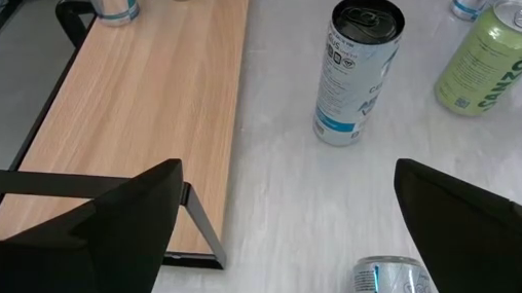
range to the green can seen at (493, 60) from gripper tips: 31 cm
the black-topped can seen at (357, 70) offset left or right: 7 cm to the right
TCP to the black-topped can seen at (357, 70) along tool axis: 16 cm
